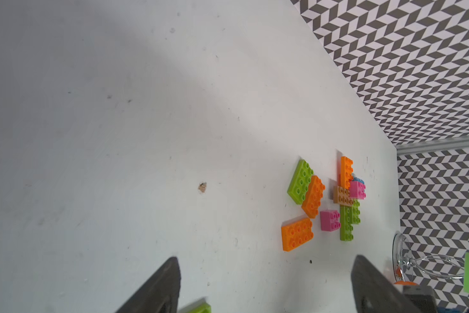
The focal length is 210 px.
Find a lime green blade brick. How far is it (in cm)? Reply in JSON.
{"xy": [302, 178], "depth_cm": 35.6}
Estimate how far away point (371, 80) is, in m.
0.596
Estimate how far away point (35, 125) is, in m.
0.152
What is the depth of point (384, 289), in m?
0.070
